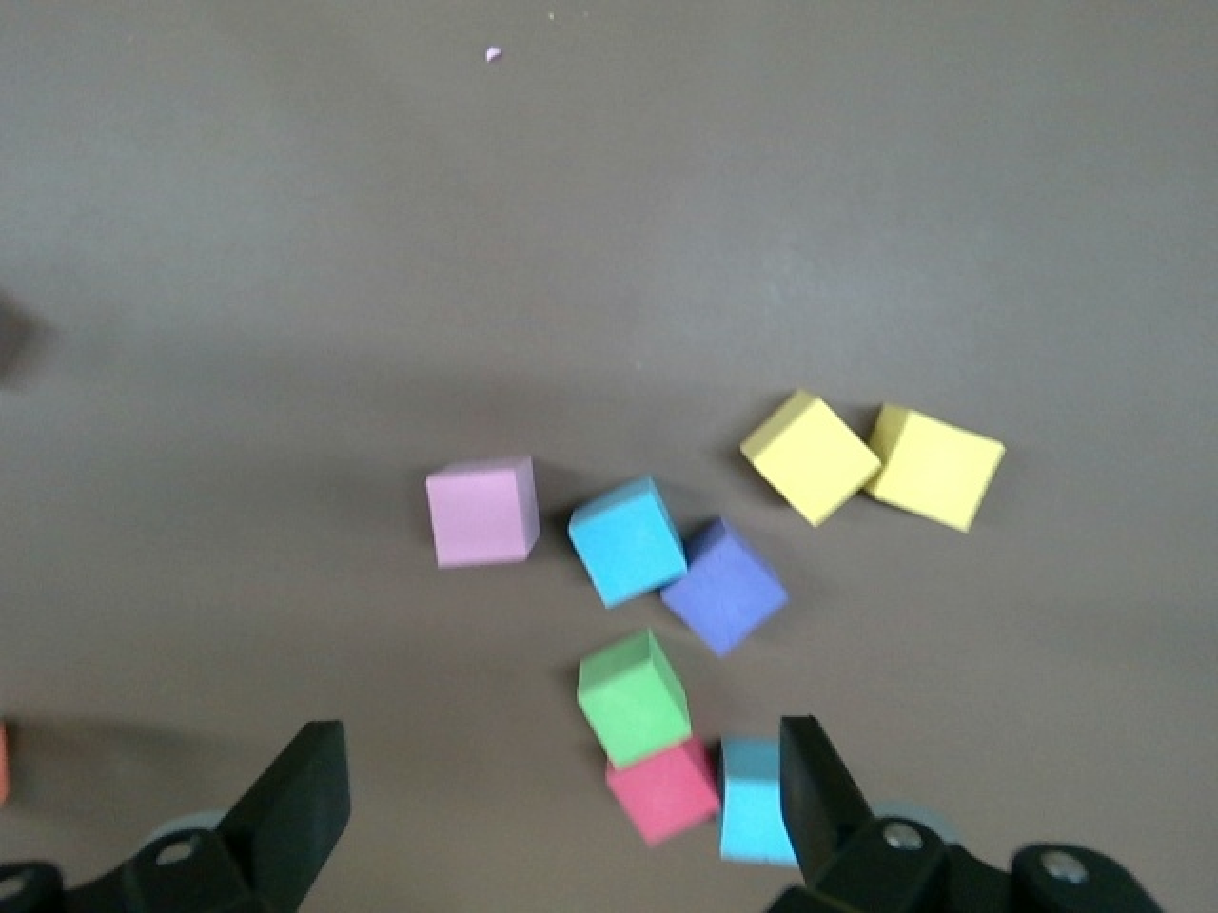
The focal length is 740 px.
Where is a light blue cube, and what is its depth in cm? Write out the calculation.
Position in the image: (623, 533)
Endpoints: (583, 562), (670, 523)
Span in the image = √((670 − 583)² + (562 − 523)²) = 95 px
True span ≈ 6.3 cm
Distance from the camera = focal length × true span / span in the image = 740 × 6.3 / 95 = 49.1 cm
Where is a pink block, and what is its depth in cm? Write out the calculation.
Position in the image: (667, 790)
Endpoints: (623, 808), (714, 778)
Span in the image = √((714 − 623)² + (808 − 778)²) = 96 px
True span ≈ 6.7 cm
Distance from the camera = focal length × true span / span in the image = 740 × 6.7 / 96 = 51.6 cm
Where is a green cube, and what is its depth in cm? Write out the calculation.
Position in the image: (632, 695)
Endpoints: (606, 647), (658, 751)
Span in the image = √((658 − 606)² + (751 − 647)²) = 116 px
True span ≈ 8.1 cm
Distance from the camera = focal length × true span / span in the image = 740 × 8.1 / 116 = 51.7 cm
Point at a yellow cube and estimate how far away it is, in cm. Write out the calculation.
Position in the image: (805, 451)
Endpoints: (777, 488), (843, 425)
Span in the image = √((843 − 777)² + (488 − 425)²) = 91 px
True span ≈ 5.7 cm
Distance from the camera = focal length × true span / span in the image = 740 × 5.7 / 91 = 46.4 cm
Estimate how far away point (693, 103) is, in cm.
49.3
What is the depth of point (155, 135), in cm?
51.5
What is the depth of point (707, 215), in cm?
50.4
